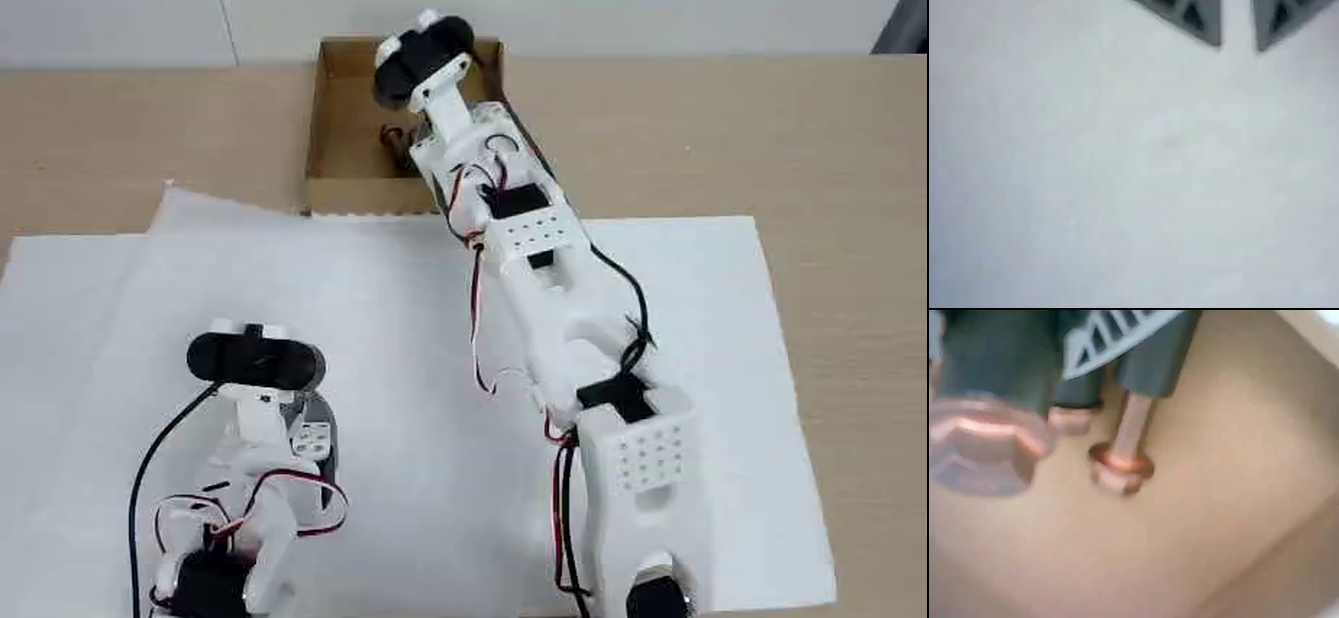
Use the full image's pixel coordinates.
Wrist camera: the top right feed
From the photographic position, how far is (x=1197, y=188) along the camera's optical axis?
0.607 feet

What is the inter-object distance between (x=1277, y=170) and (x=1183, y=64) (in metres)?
0.06

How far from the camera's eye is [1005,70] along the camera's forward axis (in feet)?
0.65

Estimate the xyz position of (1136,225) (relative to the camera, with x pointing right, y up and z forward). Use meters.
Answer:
(0.001, -0.028, 0.177)

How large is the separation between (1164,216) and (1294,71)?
0.301ft

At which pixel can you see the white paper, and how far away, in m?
(1079, 226), 0.175 m

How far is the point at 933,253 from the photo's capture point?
16.7 cm

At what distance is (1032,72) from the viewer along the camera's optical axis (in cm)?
19.9

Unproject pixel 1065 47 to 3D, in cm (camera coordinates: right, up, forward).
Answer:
(-3.2, 4.9, 20.5)

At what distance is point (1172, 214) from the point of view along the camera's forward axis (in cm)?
18.0

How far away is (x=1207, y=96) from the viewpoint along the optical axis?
0.20m

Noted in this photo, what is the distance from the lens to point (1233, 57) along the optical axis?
210mm

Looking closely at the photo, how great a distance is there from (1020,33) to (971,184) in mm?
76

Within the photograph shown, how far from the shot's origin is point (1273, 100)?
0.20 metres

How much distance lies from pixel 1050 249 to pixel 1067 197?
0.02 meters
